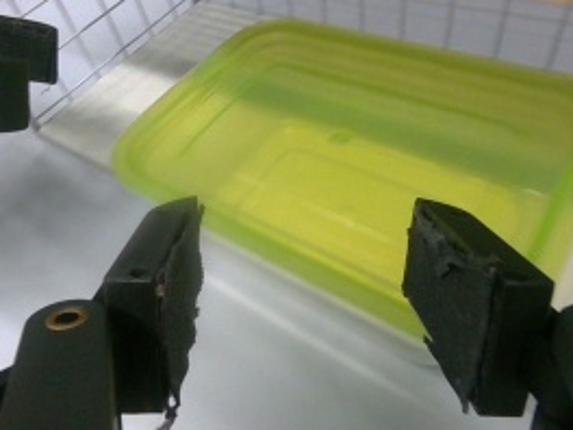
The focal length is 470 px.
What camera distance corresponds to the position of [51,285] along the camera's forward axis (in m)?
0.218

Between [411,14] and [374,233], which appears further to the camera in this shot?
[411,14]

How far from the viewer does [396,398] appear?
16.8cm

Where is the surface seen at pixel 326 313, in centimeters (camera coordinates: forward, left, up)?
(19.1, -1.6, -4.0)

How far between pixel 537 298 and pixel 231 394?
0.131 meters

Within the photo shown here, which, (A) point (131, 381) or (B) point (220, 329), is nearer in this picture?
(A) point (131, 381)

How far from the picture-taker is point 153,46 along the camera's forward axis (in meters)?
0.309

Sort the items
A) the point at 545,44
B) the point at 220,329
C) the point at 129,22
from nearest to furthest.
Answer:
the point at 220,329 → the point at 545,44 → the point at 129,22

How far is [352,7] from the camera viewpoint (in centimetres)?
28.1

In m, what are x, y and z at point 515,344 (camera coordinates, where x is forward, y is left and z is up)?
(0.076, -0.036, -0.020)

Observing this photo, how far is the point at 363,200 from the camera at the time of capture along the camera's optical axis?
0.207 m

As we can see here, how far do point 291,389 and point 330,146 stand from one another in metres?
0.113

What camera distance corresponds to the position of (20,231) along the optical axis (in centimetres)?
24.2

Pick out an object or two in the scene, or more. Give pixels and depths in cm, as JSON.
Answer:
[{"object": "container", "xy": [385, 161], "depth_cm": 21.7}]

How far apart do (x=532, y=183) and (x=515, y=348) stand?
0.470ft

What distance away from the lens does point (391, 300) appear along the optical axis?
0.176m

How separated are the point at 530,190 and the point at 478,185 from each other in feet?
0.064

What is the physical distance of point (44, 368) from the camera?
0.058 meters
